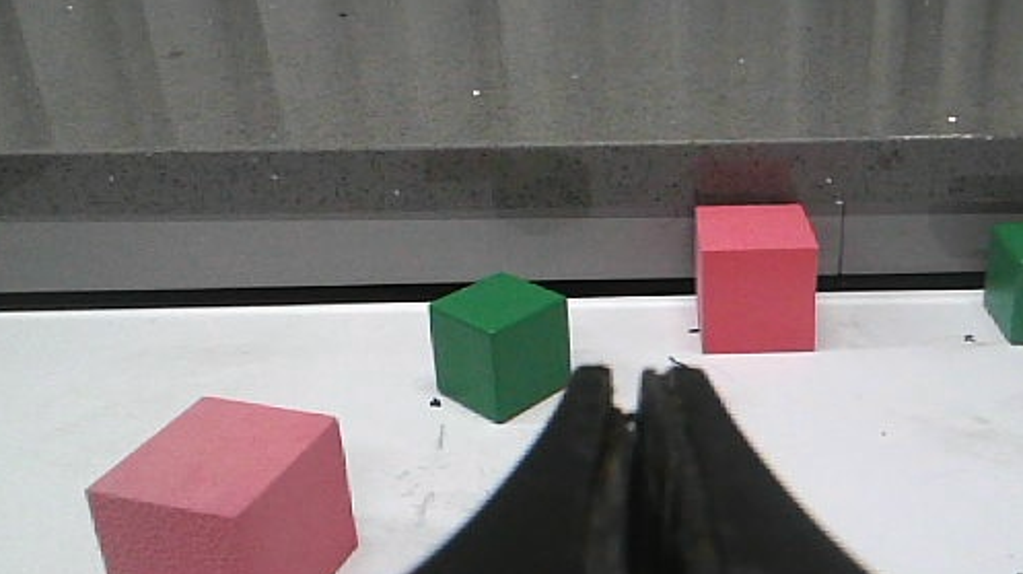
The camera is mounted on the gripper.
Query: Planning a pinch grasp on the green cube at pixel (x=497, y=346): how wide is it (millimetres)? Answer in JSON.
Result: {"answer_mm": 65}
